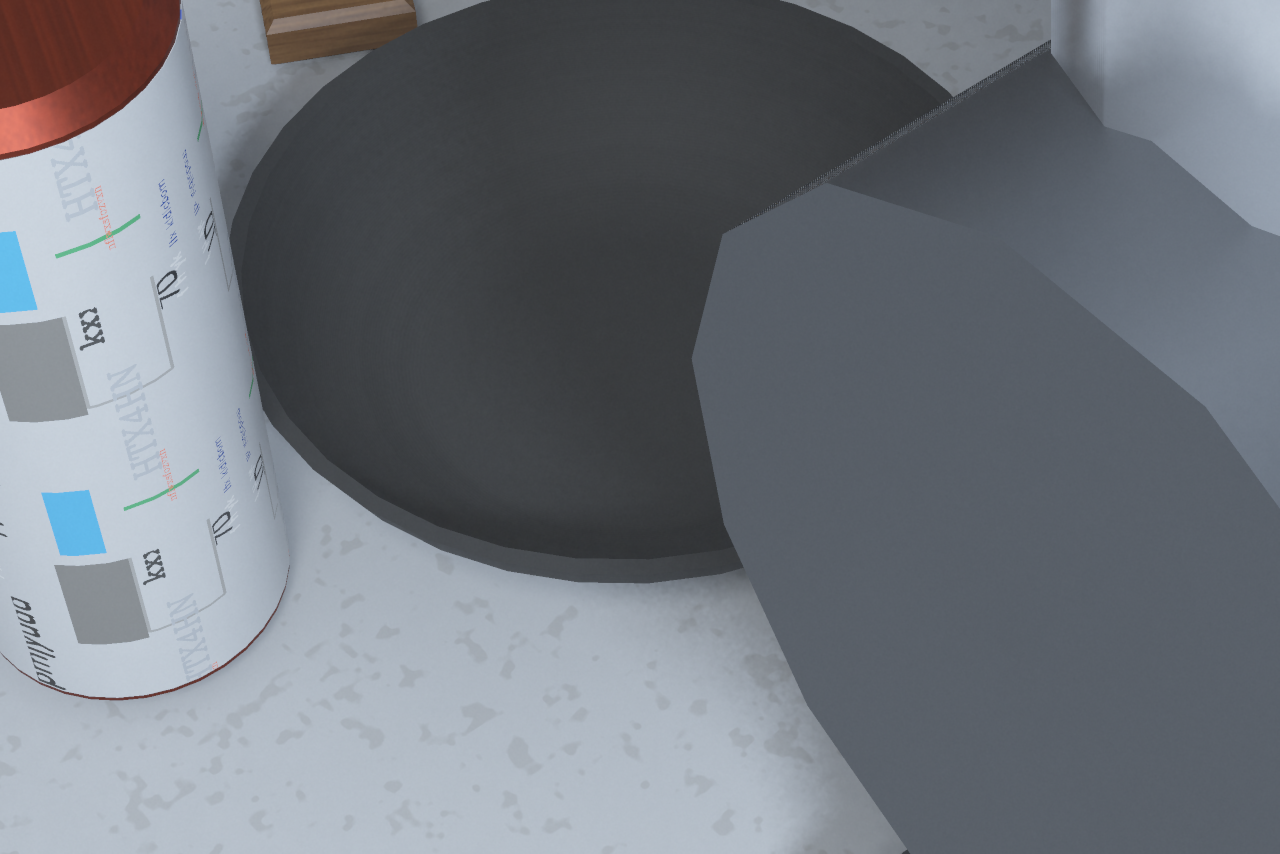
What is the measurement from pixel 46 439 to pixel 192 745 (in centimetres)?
7.4

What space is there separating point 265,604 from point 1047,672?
9.92 inches

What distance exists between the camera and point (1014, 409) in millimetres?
210

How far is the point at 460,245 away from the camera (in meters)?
0.515

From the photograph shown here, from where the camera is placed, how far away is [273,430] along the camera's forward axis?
19.51 inches

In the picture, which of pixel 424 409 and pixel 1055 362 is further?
pixel 424 409

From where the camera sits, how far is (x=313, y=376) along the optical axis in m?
0.480

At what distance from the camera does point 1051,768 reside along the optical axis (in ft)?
0.771

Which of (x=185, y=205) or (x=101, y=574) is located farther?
(x=101, y=574)

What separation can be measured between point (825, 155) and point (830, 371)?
288mm

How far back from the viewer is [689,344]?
501mm

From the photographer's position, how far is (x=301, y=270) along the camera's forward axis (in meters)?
0.492

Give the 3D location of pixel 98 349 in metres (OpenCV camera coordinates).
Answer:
(-0.077, -0.011, 0.390)

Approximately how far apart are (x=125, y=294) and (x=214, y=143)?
0.529ft

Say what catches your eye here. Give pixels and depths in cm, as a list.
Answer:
- bowl [539, 263]: 51.4 cm

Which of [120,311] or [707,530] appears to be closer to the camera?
[120,311]

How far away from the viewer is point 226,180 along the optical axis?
1.757 feet

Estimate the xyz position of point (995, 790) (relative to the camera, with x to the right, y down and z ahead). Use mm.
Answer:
(32, 32, 246)
